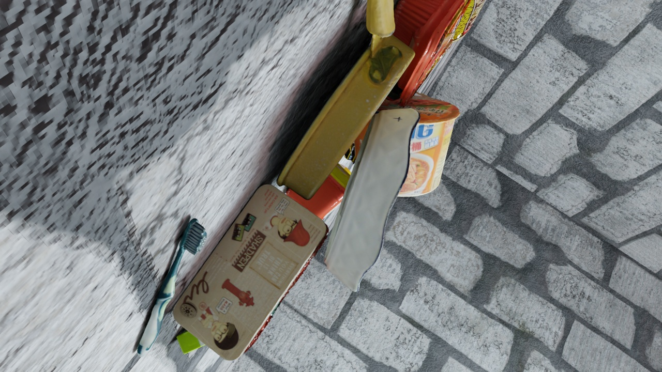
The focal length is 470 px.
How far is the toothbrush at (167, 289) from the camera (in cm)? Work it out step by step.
Edge pixels: (199, 223), (141, 355)
Actual size across the view ≈ 12.1 cm
Apparent size = √((199 - 141)² + (355 - 223)²) = 144 px
Depth = focal length · actual size / apparent size = 470 · 12.1 / 144 = 39.5 cm
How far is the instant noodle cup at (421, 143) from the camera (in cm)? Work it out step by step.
Edge pixels: (427, 96), (398, 196)
Actual size across the view ≈ 14.7 cm
Apparent size = √((427 - 398)² + (196 - 96)²) = 104 px
Depth = focal length · actual size / apparent size = 470 · 14.7 / 104 = 66.4 cm
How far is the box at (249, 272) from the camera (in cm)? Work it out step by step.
Edge pixels: (299, 203), (199, 341)
Actual size across the view ≈ 18.3 cm
Apparent size = √((299 - 199)² + (341 - 203)²) = 170 px
Depth = focal length · actual size / apparent size = 470 · 18.3 / 170 = 50.6 cm
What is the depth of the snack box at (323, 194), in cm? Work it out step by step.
Edge pixels: (292, 199), (349, 169)
Actual size across the view ≈ 8.8 cm
Apparent size = √((349 - 292)² + (199 - 169)²) = 64 px
Depth = focal length · actual size / apparent size = 470 · 8.8 / 64 = 64.6 cm
